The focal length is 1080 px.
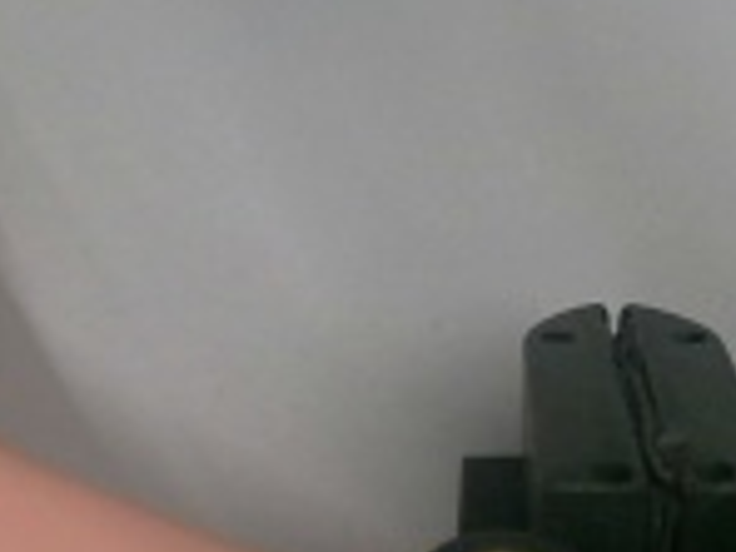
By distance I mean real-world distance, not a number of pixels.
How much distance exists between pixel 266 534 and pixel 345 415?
0.045 ft

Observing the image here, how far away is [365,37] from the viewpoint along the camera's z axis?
11.8cm

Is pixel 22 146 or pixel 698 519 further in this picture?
pixel 22 146

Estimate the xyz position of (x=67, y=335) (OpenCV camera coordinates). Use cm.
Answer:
(-2.8, 0.6, 10.8)

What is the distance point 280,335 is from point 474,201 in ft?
0.08

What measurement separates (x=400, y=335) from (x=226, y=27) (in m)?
0.04

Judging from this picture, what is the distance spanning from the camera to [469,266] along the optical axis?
11.2cm

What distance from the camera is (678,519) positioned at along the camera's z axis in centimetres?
6.2

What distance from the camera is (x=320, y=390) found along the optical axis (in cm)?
10.8

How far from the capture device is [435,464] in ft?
0.35

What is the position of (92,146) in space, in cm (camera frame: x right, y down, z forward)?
(-2.7, -1.3, 11.2)

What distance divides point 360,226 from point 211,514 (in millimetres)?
32

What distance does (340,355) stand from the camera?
0.11m

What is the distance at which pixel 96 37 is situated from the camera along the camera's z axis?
0.12 meters

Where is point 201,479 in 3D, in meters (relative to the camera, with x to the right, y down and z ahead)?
(-0.015, 0.020, 0.105)

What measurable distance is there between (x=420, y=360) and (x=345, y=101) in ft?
0.09

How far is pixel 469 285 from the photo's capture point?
11.2 cm

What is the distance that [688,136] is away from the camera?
118mm
